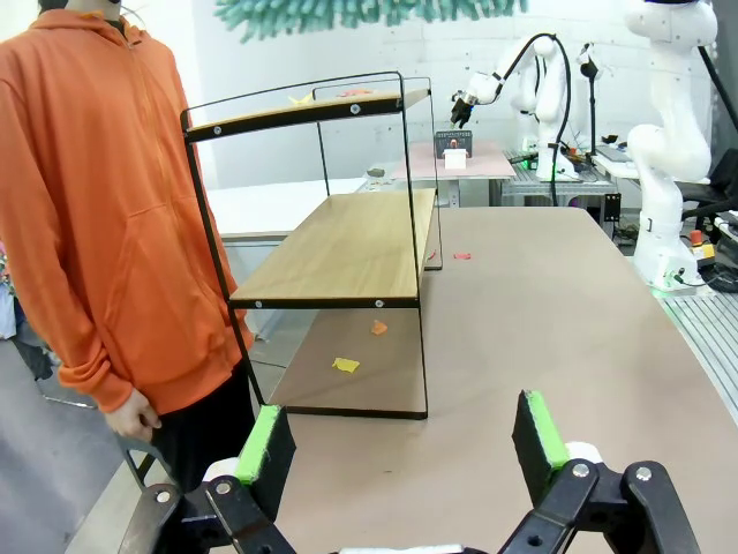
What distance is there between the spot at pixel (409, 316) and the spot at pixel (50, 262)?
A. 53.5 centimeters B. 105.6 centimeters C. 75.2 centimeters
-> A. 53.5 centimeters
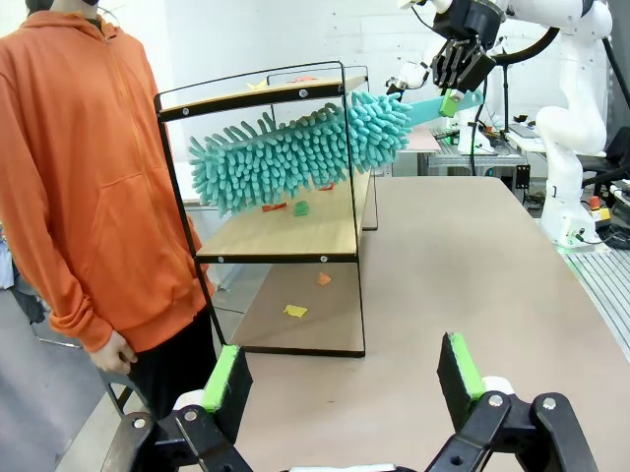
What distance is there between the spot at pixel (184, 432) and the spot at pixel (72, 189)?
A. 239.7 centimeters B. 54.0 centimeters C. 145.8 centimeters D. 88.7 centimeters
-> B. 54.0 centimeters
